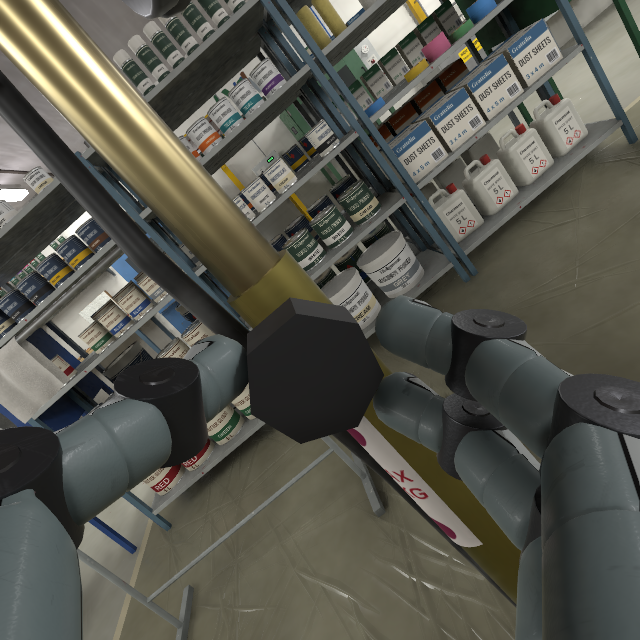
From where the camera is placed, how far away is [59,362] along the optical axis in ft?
7.316

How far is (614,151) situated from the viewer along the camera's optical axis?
7.668 feet

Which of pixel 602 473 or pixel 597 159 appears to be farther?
pixel 597 159

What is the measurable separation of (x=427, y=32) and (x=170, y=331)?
12.514 ft

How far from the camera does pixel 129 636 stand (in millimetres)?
1962

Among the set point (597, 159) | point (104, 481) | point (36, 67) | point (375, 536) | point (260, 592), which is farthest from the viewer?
point (597, 159)

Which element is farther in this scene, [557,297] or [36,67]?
[557,297]

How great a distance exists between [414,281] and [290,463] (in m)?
1.089

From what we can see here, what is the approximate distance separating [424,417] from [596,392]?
0.047 metres

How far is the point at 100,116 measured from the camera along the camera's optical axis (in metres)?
0.137

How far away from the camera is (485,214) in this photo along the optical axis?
2.422 metres

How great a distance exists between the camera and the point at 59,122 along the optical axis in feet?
11.557

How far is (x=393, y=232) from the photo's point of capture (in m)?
2.447

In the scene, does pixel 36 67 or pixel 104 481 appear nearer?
pixel 104 481

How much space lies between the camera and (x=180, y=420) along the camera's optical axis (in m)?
0.100

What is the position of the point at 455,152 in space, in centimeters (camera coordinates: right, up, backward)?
(63.1, 78.0, -214.9)

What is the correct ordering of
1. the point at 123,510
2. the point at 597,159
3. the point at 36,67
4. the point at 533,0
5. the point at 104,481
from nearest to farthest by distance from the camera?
the point at 104,481
the point at 36,67
the point at 533,0
the point at 597,159
the point at 123,510

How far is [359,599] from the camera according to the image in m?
1.320

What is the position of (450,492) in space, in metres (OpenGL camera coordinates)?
(0.054, -0.071, -0.190)

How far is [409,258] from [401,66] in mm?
1203

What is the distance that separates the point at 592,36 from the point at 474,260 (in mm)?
3512

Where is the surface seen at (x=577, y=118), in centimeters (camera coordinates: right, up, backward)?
(128.4, 100.5, -230.0)

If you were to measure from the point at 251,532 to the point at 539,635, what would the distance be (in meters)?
2.081
